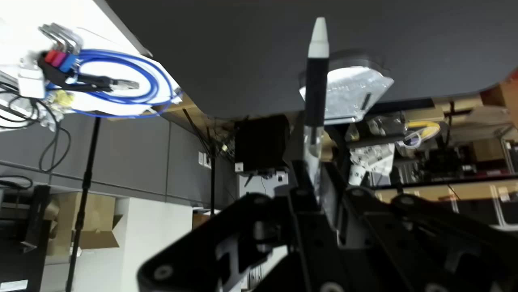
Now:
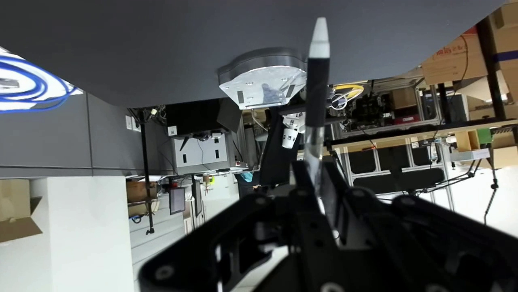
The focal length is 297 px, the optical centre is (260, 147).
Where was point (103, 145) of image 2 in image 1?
[177, 174]
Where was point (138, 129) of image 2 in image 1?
[208, 165]
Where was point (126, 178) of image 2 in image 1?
[193, 209]
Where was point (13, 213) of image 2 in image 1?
[99, 225]
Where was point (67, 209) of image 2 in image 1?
[141, 229]
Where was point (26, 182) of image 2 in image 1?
[113, 199]
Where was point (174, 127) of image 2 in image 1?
[241, 164]
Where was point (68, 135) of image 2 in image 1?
[151, 162]
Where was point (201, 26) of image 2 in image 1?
[294, 23]
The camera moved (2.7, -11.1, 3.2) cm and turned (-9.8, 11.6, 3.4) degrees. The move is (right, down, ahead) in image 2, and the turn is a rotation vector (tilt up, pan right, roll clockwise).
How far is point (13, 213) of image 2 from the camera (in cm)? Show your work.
Match in image 1: (99, 225)
Lens distortion: small
Corrected for the turn = (99, 225) rotated by (9.8, -11.6, -3.4) degrees = (22, 192)
Disparity in y = 192 - 213 = -21 px
Pixels from centre = 192 - 147 = 45 px
Depth = (focal length · move down - pixels from centre · move ahead) / disparity = (297 · (-11.1) - 45 · 3.2) / (-21) = (-3296.7 - 144) / (-21) = -3440.7 / (-21) = 163.8 cm
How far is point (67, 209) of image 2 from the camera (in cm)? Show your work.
Match in image 1: (141, 229)
Lens distortion: small
Corrected for the turn = (141, 229) rotated by (9.8, -11.6, -3.4) degrees = (74, 191)
Disparity in y = 191 - 209 = -18 px
Pixels from centre = 191 - 147 = 44 px
Depth = (focal length · move down - pixels from centre · move ahead) / disparity = (297 · (-11.1) - 44 · 3.2) / (-18) = (-3296.7 - 140.8) / (-18) = -3437.5 / (-18) = 191.0 cm
